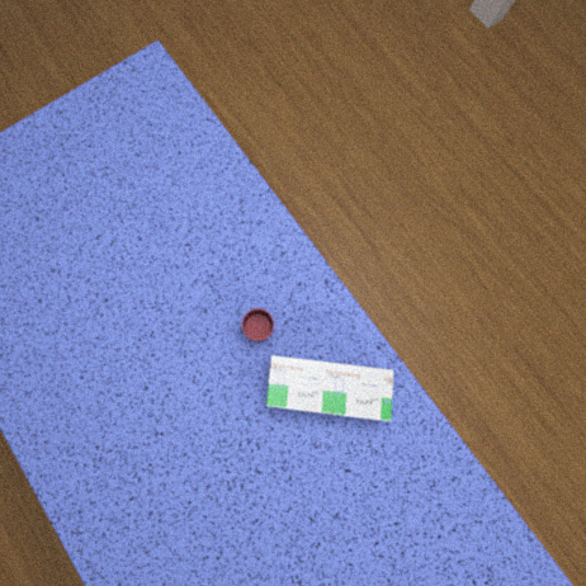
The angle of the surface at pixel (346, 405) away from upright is 90°.
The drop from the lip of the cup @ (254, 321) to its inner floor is 6 centimeters.
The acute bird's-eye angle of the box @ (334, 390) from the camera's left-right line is 6°.
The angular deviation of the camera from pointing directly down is 11°.
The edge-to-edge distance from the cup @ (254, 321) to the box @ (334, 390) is 3 centimeters.
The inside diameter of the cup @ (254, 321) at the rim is 6 centimeters.
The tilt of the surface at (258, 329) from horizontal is 0°.
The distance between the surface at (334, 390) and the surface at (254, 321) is 21 centimeters.
